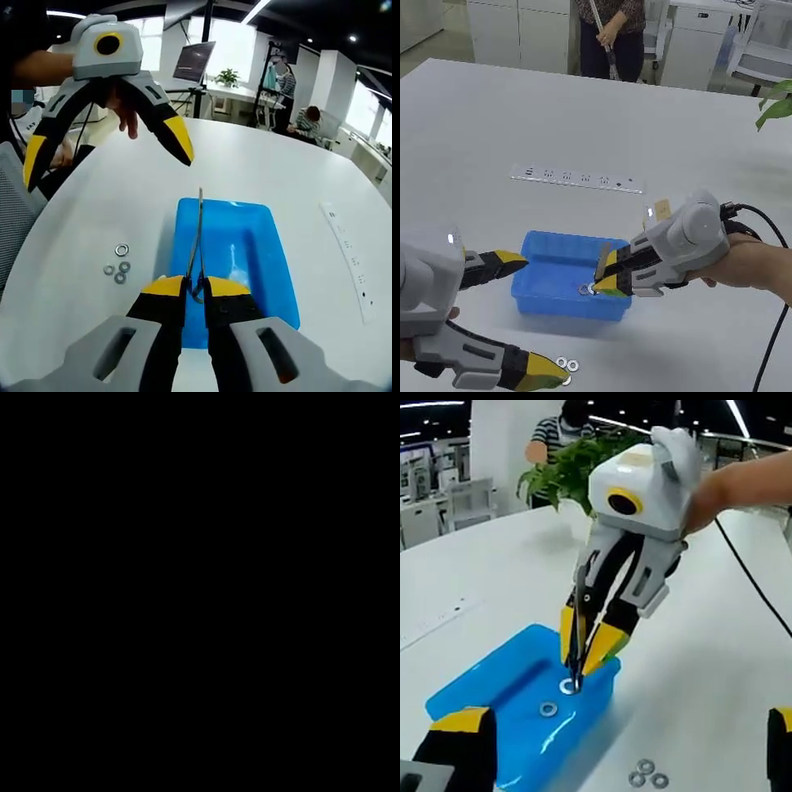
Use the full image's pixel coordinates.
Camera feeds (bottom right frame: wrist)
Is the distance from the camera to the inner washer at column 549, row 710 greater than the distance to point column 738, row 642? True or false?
False.
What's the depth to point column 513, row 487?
294.4 centimeters.
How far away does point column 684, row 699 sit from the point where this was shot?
26.5 centimeters.
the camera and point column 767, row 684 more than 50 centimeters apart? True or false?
False.
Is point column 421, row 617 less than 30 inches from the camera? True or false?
True.
